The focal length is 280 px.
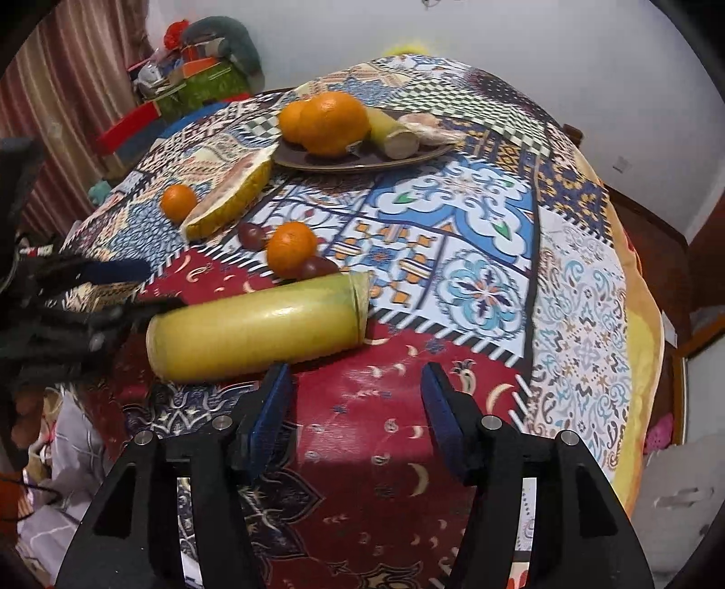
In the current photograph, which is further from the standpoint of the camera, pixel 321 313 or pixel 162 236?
pixel 162 236

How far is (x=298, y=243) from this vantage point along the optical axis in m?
0.149

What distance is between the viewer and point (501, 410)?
112 mm

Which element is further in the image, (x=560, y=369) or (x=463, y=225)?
(x=463, y=225)

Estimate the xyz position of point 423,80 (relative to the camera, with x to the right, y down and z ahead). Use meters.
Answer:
(0.132, -0.417, 0.399)

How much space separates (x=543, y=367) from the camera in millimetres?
128

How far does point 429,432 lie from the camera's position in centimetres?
10.8

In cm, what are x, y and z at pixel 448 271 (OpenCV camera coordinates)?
(5.6, -1.7, 15.9)

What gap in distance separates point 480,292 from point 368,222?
8.8 centimetres

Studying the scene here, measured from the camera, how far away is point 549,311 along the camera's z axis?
0.504 feet

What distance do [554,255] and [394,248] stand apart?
0.431 feet

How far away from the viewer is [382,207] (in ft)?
0.645

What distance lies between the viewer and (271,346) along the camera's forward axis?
0.380 ft

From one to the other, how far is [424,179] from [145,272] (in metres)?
0.234

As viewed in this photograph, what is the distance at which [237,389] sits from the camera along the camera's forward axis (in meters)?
0.122

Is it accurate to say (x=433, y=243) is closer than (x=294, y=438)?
No

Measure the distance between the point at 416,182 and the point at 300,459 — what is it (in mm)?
207
